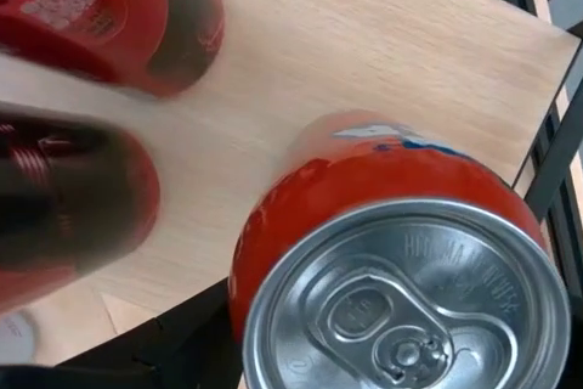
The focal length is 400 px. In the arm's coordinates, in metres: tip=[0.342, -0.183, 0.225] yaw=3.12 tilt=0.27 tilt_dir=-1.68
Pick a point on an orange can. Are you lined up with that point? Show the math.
Orange can: pixel (401, 297)
Spot straight below the gripper: (380, 282)
Offset right in the picture ≈ -0.001 m
Offset up in the picture ≈ 0.008 m, after correcting for the viewing angle (in raw pixels, the point is below the landing spot)
Picture right, in the arm's axes = (cos(yaw), sin(yaw)) = (cos(3.12), sin(3.12)) = (-1.000, 0.022)
Picture up, in the arm's axes = (-sin(yaw), cos(yaw)) = (-0.022, -1.000)
Move = offset right * picture right + offset up * picture up = -0.001 * (-1.000, 0.022) + 0.008 * (-0.022, -1.000) = (0.001, -0.008) m
Target = tip + move = (0.342, -0.183) + (0.001, -0.008) = (0.343, -0.191) m
Length of the move = sqrt(0.001^2 + (-0.008)^2) = 0.008 m
Lined up (within 0.02 m)? 0.008 < 0.02, so yes
